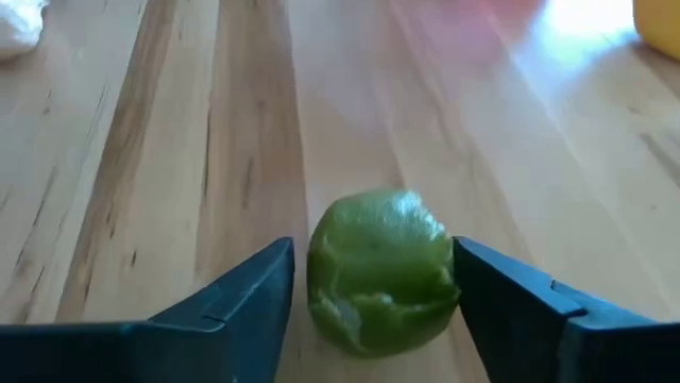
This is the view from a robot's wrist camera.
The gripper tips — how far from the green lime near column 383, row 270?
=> Approximately 2.0 centimeters
